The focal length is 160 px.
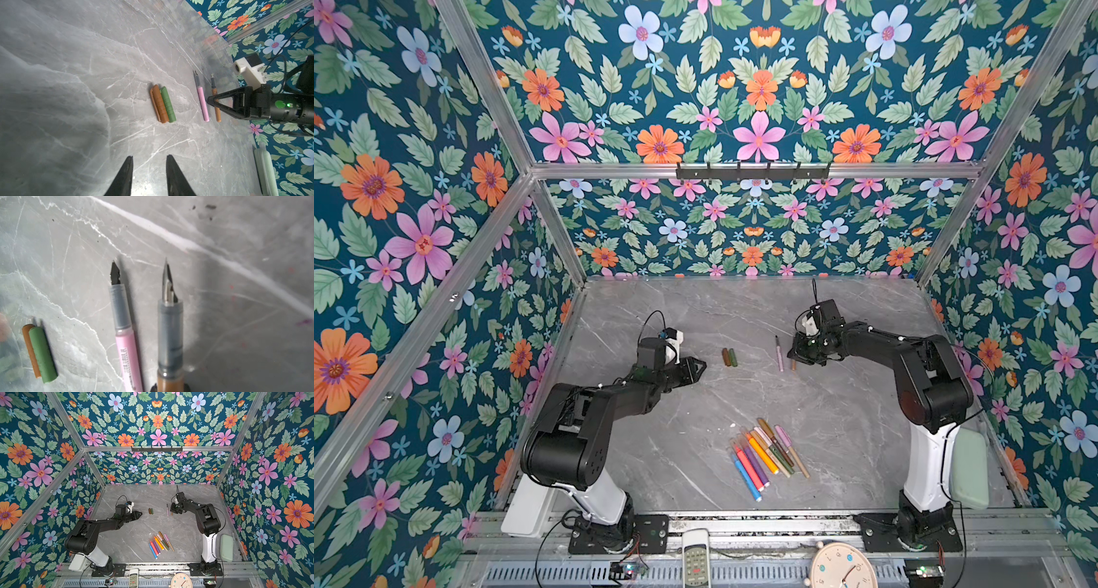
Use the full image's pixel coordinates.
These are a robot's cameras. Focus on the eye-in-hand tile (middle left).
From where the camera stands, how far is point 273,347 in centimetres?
6.6

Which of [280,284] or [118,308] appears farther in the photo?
[118,308]

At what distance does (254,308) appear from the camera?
68 millimetres

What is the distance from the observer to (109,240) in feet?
0.373

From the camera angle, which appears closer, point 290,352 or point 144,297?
point 290,352

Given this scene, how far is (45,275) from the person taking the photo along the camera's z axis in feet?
0.562

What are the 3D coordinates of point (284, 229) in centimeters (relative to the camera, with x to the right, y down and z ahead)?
(5.0, -2.3, 6.0)

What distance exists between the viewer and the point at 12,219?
19.6 cm

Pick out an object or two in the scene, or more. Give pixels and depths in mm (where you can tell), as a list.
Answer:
- uncapped pink pen (128, 359): 105 mm
- uncapped brown pen (170, 341)

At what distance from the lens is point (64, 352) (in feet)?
0.562

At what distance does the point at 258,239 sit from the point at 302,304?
30 mm

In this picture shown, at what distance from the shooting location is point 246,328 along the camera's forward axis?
71mm

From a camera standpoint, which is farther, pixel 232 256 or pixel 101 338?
pixel 101 338

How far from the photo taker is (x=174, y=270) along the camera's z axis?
88mm

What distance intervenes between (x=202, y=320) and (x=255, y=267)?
0.112ft

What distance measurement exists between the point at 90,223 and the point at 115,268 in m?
0.041

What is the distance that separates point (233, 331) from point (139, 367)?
70mm

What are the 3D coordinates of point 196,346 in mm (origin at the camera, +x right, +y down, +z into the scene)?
(22, 27, 87)
